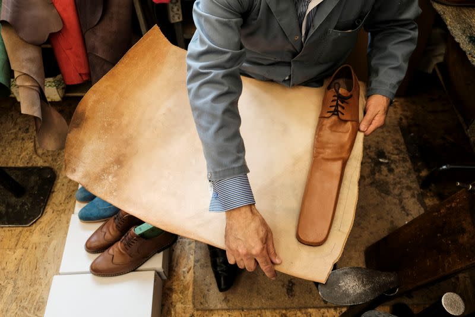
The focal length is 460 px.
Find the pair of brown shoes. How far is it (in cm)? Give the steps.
Location: (123, 246)
Edge pixels: (89, 252), (174, 234)
Size in pixels = √((174 - 89)² + (252 - 234)²) = 87 px
Real size ≈ 29.4 cm
Depth = focal length × real size / size in pixels = 460 × 29.4 / 87 = 155.4 cm
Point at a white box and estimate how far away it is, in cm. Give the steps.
Location: (84, 258)
Edge pixels: (64, 245), (167, 266)
Size in pixels = √((167 - 64)² + (266 - 245)²) = 105 px
Real size ≈ 36.8 cm
Depth = focal length × real size / size in pixels = 460 × 36.8 / 105 = 161.2 cm
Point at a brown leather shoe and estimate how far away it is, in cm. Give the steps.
Location: (329, 156)
Edge pixels: (309, 245), (348, 65)
Size in pixels = √((348 - 309)² + (245 - 65)²) = 184 px
Real size ≈ 47.8 cm
Depth = focal length × real size / size in pixels = 460 × 47.8 / 184 = 119.5 cm
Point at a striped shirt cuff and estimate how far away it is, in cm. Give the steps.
Location: (231, 193)
Edge pixels: (209, 201), (250, 187)
Size in pixels = √((250 - 209)² + (201 - 187)²) = 43 px
Real size ≈ 10.3 cm
Depth = focal length × real size / size in pixels = 460 × 10.3 / 43 = 110.2 cm
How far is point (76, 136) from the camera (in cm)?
125.4
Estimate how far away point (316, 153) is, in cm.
120.1
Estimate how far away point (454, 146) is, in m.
1.983
